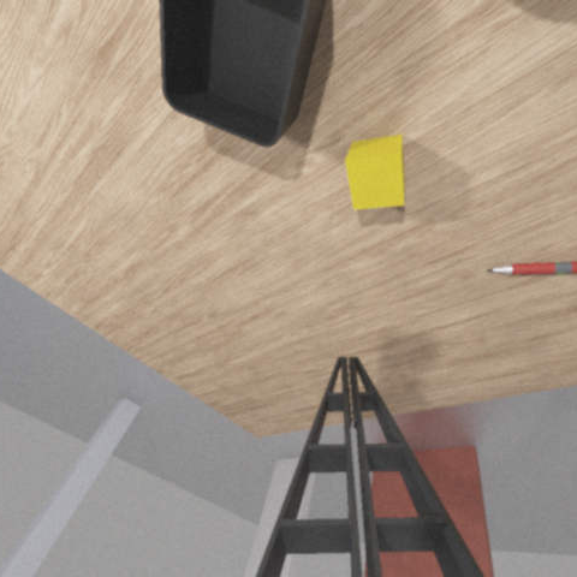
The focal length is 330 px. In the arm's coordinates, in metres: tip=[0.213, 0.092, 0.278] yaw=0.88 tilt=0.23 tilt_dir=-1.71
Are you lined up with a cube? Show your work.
Cube: pixel (376, 172)
Where the gripper would land: (379, 174)
Gap right in the image ≈ -0.003 m
Gap up in the image ≈ 0.002 m
Image right, in the arm's axes = (cos(yaw), sin(yaw)) = (cos(0.88), sin(0.88)) = (0.637, 0.771)
Image up, in the arm's axes = (-sin(yaw), cos(yaw)) = (-0.771, 0.637)
Move = gap right × image right + gap up × image up = -0.003 × (0.637, 0.771) + 0.002 × (-0.771, 0.637) = (-0.003, -0.001) m
Target = tip + move = (0.213, 0.092) + (-0.003, -0.001) = (0.210, 0.091) m
Length of the move = √((-0.003)² + (-0.001)²) = 0.003 m
Lined up (within 0.02 m)? 0.003 < 0.02, so yes
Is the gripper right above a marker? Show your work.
Marker: pixel (546, 268)
Where the gripper would land: (379, 174)
Gap right in the image ≈ 0.208 m
Gap up in the image ≈ -0.118 m
Image right, in the arm's axes = (cos(yaw), sin(yaw)) = (cos(0.88), sin(0.88)) = (0.637, 0.771)
Image up, in the arm's axes = (-sin(yaw), cos(yaw)) = (-0.771, 0.637)
Move = gap right × image right + gap up × image up = 0.208 × (0.637, 0.771) + (-0.118) × (-0.771, 0.637) = (0.223, 0.085) m
Target = tip + move = (0.213, 0.092) + (0.223, 0.085) = (0.436, 0.177) m
Length of the move = √(0.223² + 0.085²) = 0.239 m
Lined up (within 0.02 m)? 0.239 ≥ 0.02, so no
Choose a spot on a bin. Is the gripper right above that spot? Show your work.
Bin: pixel (238, 63)
Where the gripper would land: (379, 174)
Gap right in the image ≈ -0.148 m
Gap up in the image ≈ 0.080 m
Image right, in the arm's axes = (cos(yaw), sin(yaw)) = (cos(0.88), sin(0.88)) = (0.637, 0.771)
Image up, in the arm's axes = (-sin(yaw), cos(yaw)) = (-0.771, 0.637)
Move = gap right × image right + gap up × image up = -0.148 × (0.637, 0.771) + 0.080 × (-0.771, 0.637) = (-0.156, -0.063) m
Target = tip + move = (0.213, 0.092) + (-0.156, -0.063) = (0.057, 0.029) m
Length of the move = √((-0.156)² + (-0.063)²) = 0.168 m
Lined up (within 0.02 m)? 0.168 ≥ 0.02, so no
